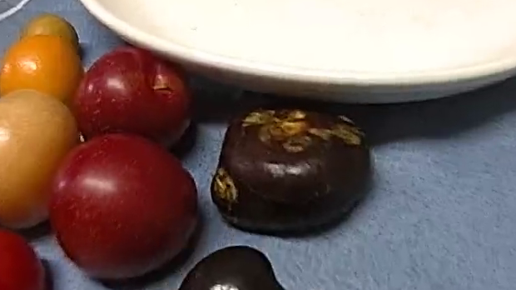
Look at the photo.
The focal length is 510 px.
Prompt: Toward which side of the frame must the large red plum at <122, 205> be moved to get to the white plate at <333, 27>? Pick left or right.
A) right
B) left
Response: A) right

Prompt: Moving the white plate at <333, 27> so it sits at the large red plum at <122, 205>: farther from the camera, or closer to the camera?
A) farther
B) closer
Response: B) closer

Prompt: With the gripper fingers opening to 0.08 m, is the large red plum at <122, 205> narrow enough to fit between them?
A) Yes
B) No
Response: A) Yes

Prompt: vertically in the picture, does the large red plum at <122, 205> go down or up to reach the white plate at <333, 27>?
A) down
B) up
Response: B) up

